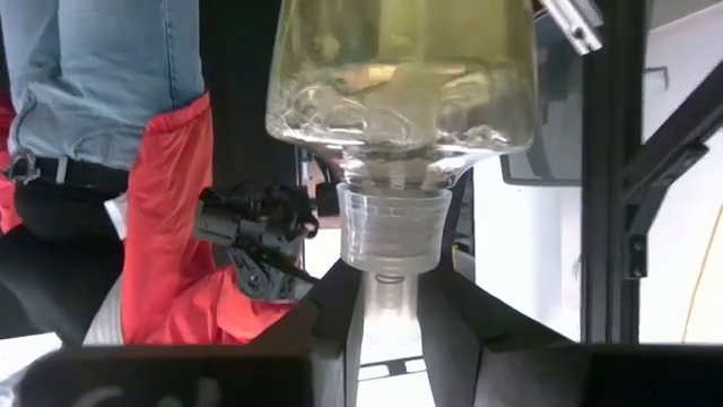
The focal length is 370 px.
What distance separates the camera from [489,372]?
0.06 meters

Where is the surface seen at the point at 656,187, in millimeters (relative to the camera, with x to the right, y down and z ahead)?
(236, -11, 289)

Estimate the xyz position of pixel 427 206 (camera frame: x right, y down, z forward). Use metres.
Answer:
(0.016, 0.001, 0.089)

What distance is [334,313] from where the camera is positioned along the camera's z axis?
6.6cm

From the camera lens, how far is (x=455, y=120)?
86 millimetres

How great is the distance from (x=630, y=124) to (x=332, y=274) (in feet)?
1.08

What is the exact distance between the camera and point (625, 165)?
0.31 m

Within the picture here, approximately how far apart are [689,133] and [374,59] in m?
0.29

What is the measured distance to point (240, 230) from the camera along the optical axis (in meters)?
0.32

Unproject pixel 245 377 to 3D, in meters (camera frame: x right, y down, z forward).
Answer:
(-0.011, 0.017, 0.035)

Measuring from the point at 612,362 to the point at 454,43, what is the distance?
0.237 feet

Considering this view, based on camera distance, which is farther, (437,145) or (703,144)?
(703,144)

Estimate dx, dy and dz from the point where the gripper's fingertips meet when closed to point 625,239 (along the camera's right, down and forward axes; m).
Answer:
(0.219, 0.014, 0.205)

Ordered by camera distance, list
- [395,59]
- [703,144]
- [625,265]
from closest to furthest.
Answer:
[395,59]
[703,144]
[625,265]

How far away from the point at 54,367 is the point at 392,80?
0.08m

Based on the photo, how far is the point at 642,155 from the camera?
291 mm

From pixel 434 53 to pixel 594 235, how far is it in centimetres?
32.2

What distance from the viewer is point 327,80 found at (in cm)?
8.7

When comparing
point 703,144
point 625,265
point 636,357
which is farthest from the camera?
point 625,265

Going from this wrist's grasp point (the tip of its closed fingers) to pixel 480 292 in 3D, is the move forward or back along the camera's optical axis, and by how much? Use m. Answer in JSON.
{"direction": "back", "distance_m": 0.035}

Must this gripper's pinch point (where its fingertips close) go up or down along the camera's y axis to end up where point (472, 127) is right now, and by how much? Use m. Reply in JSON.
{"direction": "up", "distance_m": 0.036}

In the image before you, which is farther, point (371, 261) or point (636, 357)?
point (371, 261)

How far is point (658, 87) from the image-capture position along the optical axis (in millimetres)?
298

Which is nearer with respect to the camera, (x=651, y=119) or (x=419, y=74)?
(x=419, y=74)

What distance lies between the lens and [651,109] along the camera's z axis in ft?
0.98

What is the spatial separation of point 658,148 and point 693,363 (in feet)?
1.05

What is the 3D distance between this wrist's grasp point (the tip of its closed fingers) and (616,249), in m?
0.30
